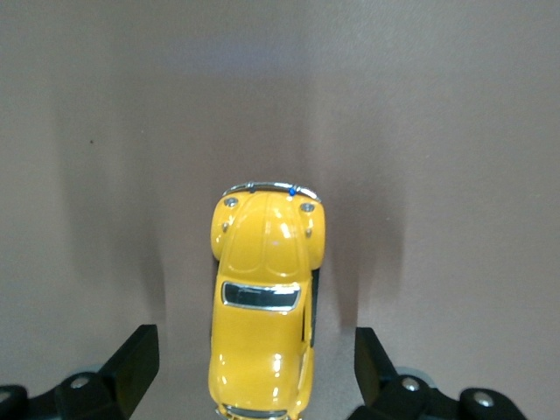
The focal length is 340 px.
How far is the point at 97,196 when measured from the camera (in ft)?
0.523

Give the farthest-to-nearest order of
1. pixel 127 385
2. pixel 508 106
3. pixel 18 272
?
1. pixel 18 272
2. pixel 508 106
3. pixel 127 385

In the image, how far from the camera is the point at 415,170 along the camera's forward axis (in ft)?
0.493

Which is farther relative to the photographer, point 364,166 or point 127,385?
point 364,166

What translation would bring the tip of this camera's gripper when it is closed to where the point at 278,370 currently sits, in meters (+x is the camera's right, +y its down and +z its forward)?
(0.010, 0.000, -0.038)

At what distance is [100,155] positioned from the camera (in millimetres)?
156

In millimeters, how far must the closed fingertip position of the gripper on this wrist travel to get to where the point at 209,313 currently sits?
26

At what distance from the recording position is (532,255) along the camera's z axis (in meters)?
0.153

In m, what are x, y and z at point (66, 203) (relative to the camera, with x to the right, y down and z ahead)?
(-0.103, -0.004, 0.161)

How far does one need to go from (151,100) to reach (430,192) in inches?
5.19

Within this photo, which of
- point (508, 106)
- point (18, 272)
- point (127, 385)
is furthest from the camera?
point (18, 272)

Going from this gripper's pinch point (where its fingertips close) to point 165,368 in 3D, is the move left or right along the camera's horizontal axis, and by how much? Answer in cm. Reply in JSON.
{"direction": "left", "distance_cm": 4.8}

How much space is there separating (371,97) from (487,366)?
0.455ft

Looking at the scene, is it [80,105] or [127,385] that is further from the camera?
[80,105]

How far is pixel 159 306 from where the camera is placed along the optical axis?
165 millimetres

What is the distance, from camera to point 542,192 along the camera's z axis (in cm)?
14.9

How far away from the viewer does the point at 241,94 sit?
0.150 metres

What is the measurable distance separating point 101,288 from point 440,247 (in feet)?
0.537

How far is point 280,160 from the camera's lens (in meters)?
0.153

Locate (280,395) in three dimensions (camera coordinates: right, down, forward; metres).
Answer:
(-0.001, 0.070, 0.127)

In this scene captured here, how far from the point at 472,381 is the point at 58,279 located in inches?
8.22

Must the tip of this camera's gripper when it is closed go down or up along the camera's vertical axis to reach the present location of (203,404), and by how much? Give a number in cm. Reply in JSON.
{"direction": "down", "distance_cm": 3.9}

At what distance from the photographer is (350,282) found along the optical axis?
159 mm

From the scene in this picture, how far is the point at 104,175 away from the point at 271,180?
79 millimetres

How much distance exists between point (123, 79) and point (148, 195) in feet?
0.175

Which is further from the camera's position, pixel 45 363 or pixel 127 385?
pixel 45 363

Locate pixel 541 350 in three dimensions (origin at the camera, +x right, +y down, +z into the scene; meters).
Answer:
(0.123, 0.066, 0.159)
